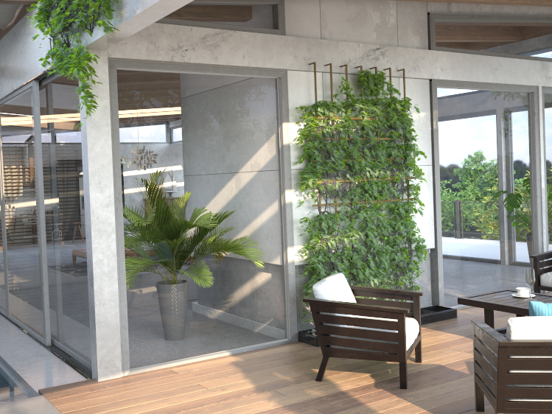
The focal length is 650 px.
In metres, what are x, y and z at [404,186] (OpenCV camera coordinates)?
(1.41, -0.23, 7.26)

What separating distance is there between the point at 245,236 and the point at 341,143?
1.33 m

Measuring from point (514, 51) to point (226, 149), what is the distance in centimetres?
439

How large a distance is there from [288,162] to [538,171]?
392 centimetres

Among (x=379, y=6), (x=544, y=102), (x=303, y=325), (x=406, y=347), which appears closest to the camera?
(x=406, y=347)

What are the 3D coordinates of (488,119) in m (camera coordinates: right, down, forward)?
(2.57, -1.06, 8.07)

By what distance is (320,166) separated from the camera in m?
6.31

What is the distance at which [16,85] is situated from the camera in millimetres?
7062

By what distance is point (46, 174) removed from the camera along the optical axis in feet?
21.6

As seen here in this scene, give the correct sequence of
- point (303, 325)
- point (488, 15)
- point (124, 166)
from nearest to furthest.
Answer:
point (124, 166)
point (303, 325)
point (488, 15)

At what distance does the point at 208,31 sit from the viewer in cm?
581

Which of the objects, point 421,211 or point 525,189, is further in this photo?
point 525,189

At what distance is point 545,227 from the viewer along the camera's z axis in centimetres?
864

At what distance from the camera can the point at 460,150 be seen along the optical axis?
25.6 feet

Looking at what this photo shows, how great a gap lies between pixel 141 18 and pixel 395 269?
3.87 m

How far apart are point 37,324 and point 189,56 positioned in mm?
3345

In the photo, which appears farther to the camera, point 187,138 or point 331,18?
point 331,18

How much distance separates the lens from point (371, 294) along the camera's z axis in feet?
18.9

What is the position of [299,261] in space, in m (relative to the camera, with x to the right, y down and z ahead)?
(0.23, 0.54, 6.46)

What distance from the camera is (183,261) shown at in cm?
577

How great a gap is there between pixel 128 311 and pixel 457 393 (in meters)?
2.67

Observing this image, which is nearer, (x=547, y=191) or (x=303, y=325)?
(x=303, y=325)

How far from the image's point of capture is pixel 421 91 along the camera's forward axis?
24.3ft
